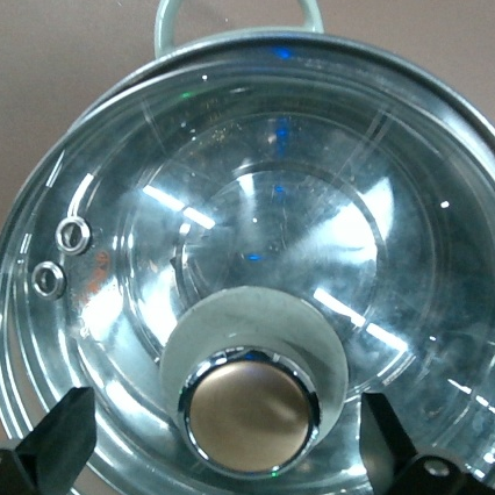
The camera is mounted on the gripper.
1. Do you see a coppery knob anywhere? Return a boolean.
True
